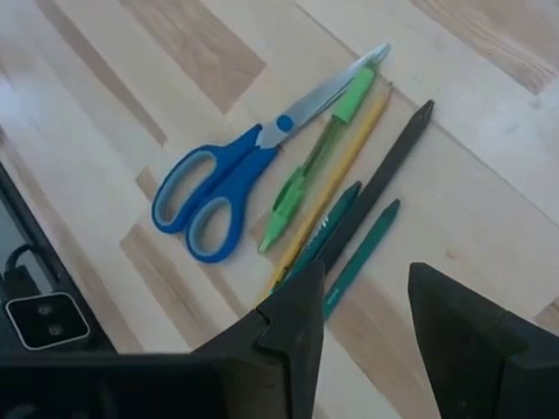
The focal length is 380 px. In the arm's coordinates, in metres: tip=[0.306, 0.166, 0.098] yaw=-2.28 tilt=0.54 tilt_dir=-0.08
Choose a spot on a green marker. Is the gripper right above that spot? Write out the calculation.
Green marker: at (298, 184)
Spot straight below the gripper: (418, 258)
Gap right in the picture ≈ -0.074 m
Gap up in the picture ≈ 0.045 m
Picture right, in the arm's axes = (cos(yaw), sin(yaw)) = (cos(-2.28), sin(-2.28)) = (-0.651, -0.759)
Picture up, in the arm's axes = (-sin(yaw), cos(yaw)) = (0.759, -0.651)
Move = gap right × picture right + gap up × picture up = -0.074 × (-0.651, -0.759) + 0.045 × (0.759, -0.651) = (0.082, 0.027) m
New position = tip + move = (0.306, 0.166) + (0.082, 0.027) = (0.388, 0.193) m
Length of the move = √(0.082² + 0.027²) = 0.086 m
Lined up (within 0.02 m)? 0.086 ≥ 0.02, so no
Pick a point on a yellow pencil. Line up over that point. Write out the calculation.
Yellow pencil: at (373, 115)
Spot straight below the gripper: (418, 258)
Gap right in the picture ≈ -0.026 m
Gap up in the picture ≈ 0.086 m
Picture right, in the arm's axes = (cos(yaw), sin(yaw)) = (cos(-2.28), sin(-2.28)) = (-0.651, -0.759)
Picture up, in the arm's axes = (-sin(yaw), cos(yaw)) = (0.759, -0.651)
Move = gap right × picture right + gap up × picture up = -0.026 × (-0.651, -0.759) + 0.086 × (0.759, -0.651) = (0.082, -0.036) m
New position = tip + move = (0.306, 0.166) + (0.082, -0.036) = (0.388, 0.130) m
Length of the move = √(0.082² + (-0.036)²) = 0.090 m
Lined up to begin with (within 0.02 m)? 0.090 ≥ 0.02, so no
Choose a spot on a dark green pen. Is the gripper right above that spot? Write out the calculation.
Dark green pen: at (386, 219)
Spot straight below the gripper: (418, 258)
Gap right in the picture ≈ -0.019 m
Gap up in the picture ≈ 0.022 m
Picture right, in the arm's axes = (cos(yaw), sin(yaw)) = (cos(-2.28), sin(-2.28)) = (-0.651, -0.759)
Picture up, in the arm's axes = (-sin(yaw), cos(yaw)) = (0.759, -0.651)
Move = gap right × picture right + gap up × picture up = -0.019 × (-0.651, -0.759) + 0.022 × (0.759, -0.651) = (0.029, 0.000) m
New position = tip + move = (0.306, 0.166) + (0.029, 0.000) = (0.335, 0.166) m
Length of the move = √(0.029² + 0.000²) = 0.029 m
Lined up (within 0.02 m)? 0.029 ≥ 0.02, so no
